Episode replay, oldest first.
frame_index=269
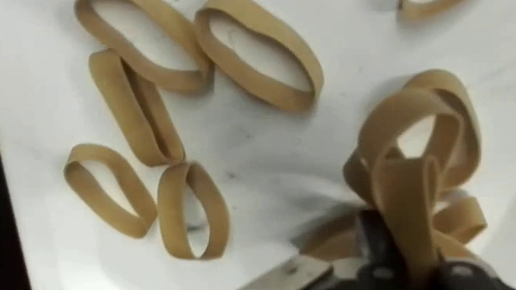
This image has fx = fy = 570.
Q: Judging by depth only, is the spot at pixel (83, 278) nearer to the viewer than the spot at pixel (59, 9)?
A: no
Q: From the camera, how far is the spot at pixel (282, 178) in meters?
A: approx. 0.252 metres
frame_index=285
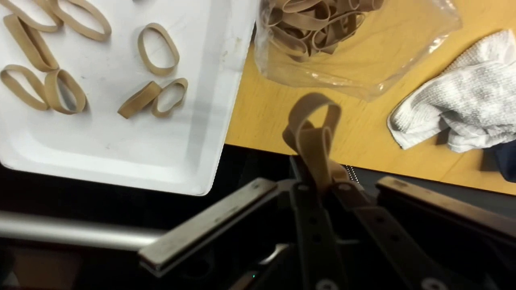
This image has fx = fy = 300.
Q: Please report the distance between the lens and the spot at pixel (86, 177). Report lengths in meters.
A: approx. 0.395 metres
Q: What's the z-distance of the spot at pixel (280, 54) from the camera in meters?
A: approx. 0.317 metres
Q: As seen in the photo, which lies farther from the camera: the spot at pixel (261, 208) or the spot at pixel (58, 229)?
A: the spot at pixel (58, 229)
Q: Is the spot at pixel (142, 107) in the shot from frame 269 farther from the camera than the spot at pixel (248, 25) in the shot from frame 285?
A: no
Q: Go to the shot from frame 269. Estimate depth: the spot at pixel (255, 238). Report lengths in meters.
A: approx. 0.279 metres
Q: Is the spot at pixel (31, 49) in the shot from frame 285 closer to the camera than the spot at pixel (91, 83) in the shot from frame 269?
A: no
